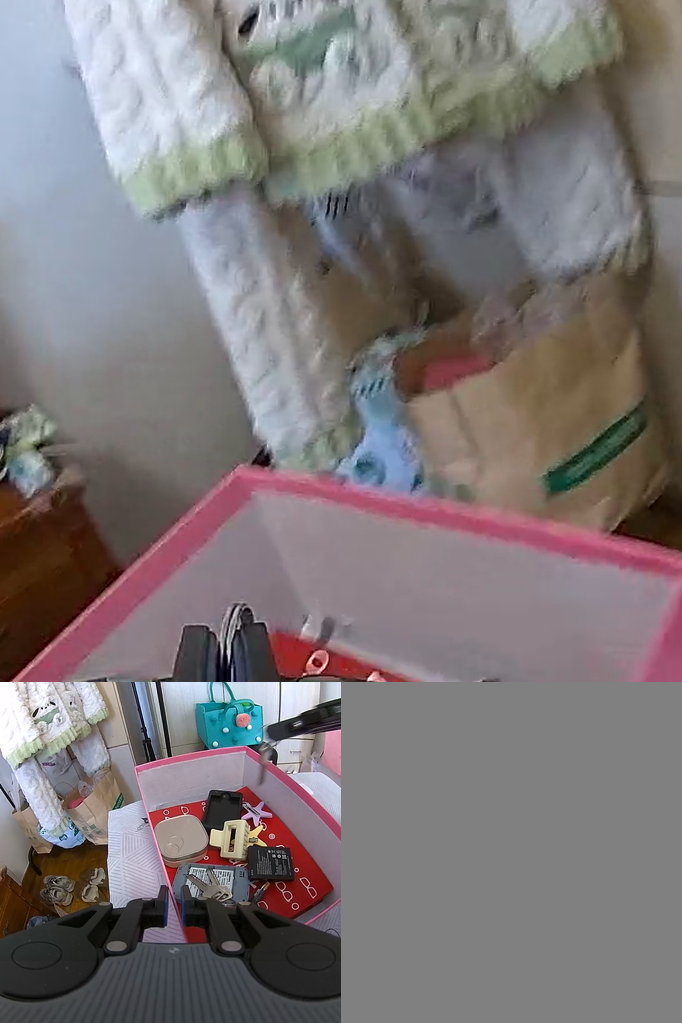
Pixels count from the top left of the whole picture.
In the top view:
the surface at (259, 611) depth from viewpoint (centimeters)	37
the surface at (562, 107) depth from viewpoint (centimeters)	98
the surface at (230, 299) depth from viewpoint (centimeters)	86
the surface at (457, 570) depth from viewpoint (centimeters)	30
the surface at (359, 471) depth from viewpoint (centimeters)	122
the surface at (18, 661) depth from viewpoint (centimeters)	97
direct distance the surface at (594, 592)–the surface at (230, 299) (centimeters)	64
